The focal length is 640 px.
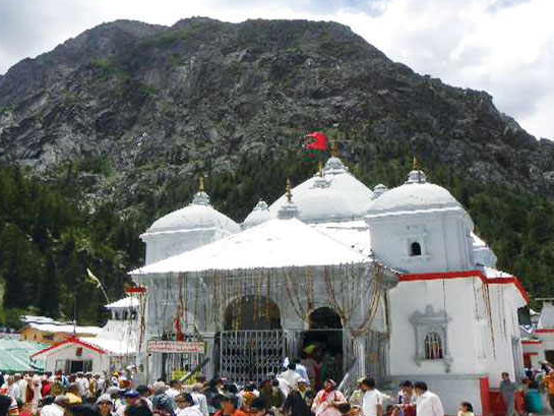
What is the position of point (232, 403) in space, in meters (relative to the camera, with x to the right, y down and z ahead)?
(-0.51, 2.21, 7.29)

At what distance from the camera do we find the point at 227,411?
23.8 feet

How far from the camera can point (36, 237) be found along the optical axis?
70487 mm

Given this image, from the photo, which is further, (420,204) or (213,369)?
(420,204)

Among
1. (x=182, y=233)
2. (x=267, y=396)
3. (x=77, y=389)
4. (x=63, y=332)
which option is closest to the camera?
(x=77, y=389)

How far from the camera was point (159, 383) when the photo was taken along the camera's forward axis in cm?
884

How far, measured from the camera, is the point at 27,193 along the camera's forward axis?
74.3 m

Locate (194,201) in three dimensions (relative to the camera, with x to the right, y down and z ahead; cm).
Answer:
(-372, -27, 2890)

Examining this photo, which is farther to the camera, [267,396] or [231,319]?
[231,319]

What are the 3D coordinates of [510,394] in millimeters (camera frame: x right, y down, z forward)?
(6303, 5035, 18010)

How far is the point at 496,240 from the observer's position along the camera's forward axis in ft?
230

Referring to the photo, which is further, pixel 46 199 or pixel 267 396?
pixel 46 199

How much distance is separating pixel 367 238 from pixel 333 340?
15.3ft

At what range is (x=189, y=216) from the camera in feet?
87.4

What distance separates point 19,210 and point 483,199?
54.3m

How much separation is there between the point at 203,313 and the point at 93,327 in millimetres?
36261

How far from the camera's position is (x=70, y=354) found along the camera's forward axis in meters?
28.2

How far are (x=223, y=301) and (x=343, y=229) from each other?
28.1 feet

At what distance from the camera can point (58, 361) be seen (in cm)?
2819

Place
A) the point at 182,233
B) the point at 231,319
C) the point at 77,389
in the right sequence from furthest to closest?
the point at 182,233 → the point at 231,319 → the point at 77,389

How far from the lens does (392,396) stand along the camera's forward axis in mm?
17760

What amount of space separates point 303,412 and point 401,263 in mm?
12323

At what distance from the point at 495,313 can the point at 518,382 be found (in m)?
2.42
